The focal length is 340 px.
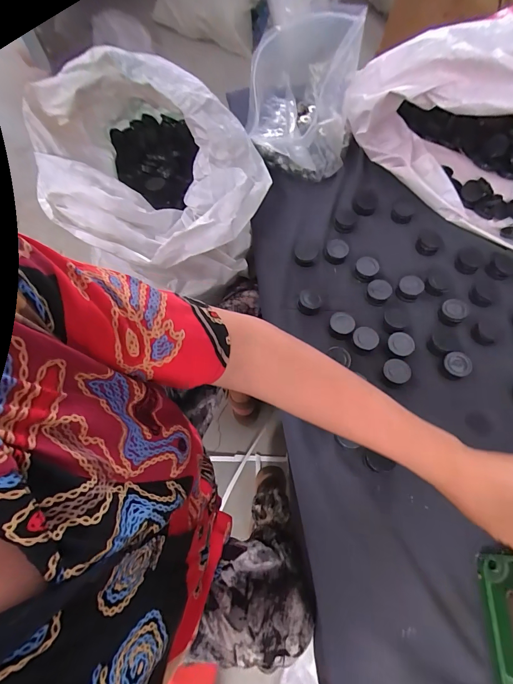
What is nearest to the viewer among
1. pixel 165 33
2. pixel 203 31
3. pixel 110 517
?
pixel 110 517

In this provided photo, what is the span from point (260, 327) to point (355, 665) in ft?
1.061

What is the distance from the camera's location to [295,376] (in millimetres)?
319

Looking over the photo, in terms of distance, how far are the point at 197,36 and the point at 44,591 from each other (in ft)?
6.868

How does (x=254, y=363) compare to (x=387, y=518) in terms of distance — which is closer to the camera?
(x=254, y=363)

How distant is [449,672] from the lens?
31.0 centimetres

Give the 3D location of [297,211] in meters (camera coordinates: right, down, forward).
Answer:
(0.067, -0.212, 0.544)

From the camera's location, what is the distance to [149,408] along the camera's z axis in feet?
0.979

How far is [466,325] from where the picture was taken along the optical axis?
0.464m

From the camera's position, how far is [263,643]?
1.133 feet

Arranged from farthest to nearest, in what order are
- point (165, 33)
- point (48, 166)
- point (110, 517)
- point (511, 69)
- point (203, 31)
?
1. point (165, 33)
2. point (203, 31)
3. point (48, 166)
4. point (511, 69)
5. point (110, 517)

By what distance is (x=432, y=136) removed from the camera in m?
0.612

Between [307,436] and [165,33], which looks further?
[165,33]

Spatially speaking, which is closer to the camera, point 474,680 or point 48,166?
point 474,680

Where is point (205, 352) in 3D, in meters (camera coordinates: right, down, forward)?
(-0.044, 0.009, 0.286)

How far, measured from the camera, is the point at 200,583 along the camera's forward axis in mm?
370

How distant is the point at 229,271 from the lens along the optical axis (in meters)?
0.527

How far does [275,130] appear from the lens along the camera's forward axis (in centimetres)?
52.7

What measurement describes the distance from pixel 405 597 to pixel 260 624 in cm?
15.1

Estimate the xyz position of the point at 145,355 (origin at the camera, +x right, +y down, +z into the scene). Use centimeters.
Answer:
(-8.5, 1.0, 25.6)

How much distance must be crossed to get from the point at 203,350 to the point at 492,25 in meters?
0.558

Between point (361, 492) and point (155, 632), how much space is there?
239mm

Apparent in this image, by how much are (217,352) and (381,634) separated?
314 mm
